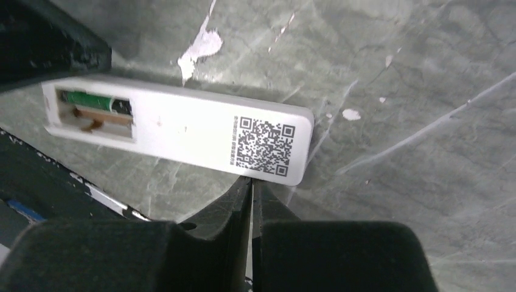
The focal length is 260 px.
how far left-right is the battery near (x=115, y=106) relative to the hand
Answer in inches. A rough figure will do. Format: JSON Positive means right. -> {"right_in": -3}
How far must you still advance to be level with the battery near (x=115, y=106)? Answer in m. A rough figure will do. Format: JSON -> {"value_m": 0.02}
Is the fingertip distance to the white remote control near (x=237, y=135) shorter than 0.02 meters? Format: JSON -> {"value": false}
